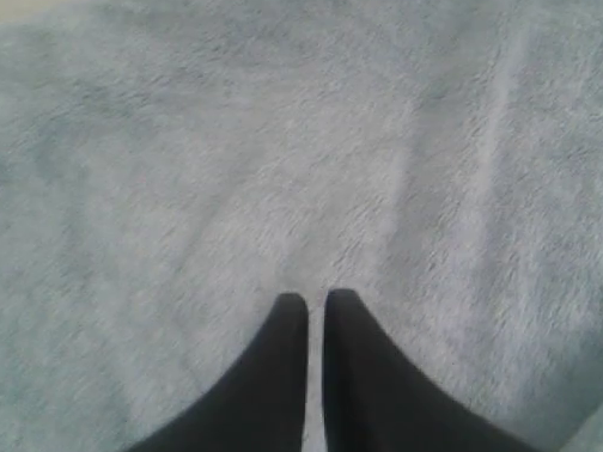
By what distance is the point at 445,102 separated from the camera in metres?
0.268

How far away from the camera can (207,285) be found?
8.76 inches

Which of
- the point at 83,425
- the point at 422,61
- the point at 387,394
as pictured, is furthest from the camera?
the point at 422,61

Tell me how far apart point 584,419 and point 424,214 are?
99 millimetres

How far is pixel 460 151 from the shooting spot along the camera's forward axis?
261mm

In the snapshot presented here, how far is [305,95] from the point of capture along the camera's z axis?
258 mm

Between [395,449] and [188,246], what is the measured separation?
0.173m

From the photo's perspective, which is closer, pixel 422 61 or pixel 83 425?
pixel 83 425

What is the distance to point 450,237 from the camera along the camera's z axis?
0.246m

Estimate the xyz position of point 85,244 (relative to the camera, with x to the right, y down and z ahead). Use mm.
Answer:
(-80, 7, 222)

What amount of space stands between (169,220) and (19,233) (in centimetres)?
5.3

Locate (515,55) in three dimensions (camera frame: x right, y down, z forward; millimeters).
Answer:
(102, -81, 276)

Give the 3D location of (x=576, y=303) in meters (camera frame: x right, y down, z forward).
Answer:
(0.114, 0.032, 0.246)

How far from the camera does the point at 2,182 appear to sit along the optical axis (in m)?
0.224

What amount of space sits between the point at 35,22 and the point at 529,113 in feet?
0.725

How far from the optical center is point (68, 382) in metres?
0.202

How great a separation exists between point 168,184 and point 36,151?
5.1 cm

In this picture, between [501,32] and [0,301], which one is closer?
[0,301]

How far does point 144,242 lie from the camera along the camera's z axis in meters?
0.225

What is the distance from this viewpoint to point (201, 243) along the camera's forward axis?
0.228 m

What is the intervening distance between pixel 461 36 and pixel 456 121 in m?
0.045

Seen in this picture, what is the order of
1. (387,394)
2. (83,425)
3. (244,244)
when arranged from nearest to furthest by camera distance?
(387,394) < (83,425) < (244,244)

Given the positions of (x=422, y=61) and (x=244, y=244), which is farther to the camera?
(x=422, y=61)
